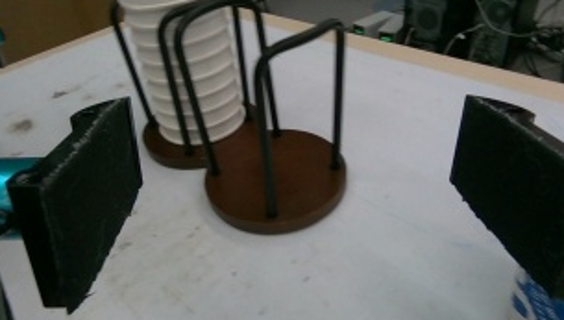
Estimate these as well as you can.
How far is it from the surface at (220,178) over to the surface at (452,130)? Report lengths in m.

I get 0.197m.

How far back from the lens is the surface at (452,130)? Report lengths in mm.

I'd say 343mm.

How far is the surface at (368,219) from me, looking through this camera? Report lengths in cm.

Depth: 27.6cm.

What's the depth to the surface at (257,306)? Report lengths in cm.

The surface at (257,306) sits about 23.3cm away.

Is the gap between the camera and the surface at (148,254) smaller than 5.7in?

no

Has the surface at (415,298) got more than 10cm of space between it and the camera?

yes

